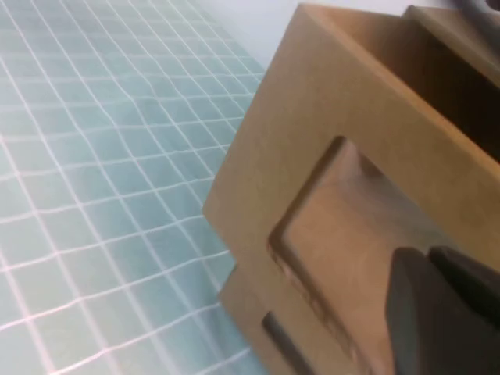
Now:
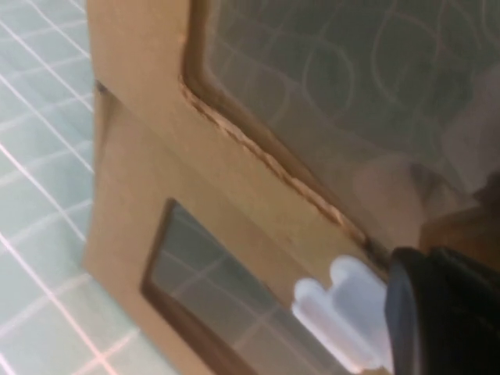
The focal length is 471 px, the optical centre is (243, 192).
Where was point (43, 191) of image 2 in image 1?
[189, 241]
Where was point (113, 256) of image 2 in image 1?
[246, 296]
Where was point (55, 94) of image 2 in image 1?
[198, 172]
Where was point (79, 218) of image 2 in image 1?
[211, 264]
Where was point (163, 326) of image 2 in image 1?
[271, 351]
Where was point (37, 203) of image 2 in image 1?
[186, 248]
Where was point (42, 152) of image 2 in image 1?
[189, 213]
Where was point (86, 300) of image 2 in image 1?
[215, 322]
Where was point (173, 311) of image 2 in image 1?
[279, 342]
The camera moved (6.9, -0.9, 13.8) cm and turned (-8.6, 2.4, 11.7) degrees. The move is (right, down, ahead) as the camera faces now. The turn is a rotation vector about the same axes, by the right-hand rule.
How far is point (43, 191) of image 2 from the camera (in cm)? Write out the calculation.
Match in image 1: (189, 241)
Lens distortion: small
With the camera's turn undone = (189, 241) rotated by (8.6, -2.4, -11.7) degrees = (173, 183)
Disparity in x = 173 - 43 = 130 px
Pixels from centre = 173 - 243 = -70 px
Depth = (focal length * move right - pixels from centre * move ahead) / disparity = (471 * 6.9 - (-70) * 13.8) / 130 = (3249.9 - (-966)) / 130 = 4215.9 / 130 = 32.4 cm
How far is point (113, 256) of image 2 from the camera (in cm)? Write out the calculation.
Match in image 1: (246, 296)
Lens distortion: small
With the camera's turn undone = (246, 296) rotated by (8.6, -2.4, -11.7) degrees = (240, 223)
Disparity in x = 240 - 113 = 127 px
Pixels from centre = 240 - 243 = -3 px
Depth = (focal length * move right - pixels from centre * move ahead) / disparity = (471 * 6.9 - (-3) * 13.8) / 127 = (3249.9 - (-41.4)) / 127 = 3291.3 / 127 = 25.9 cm
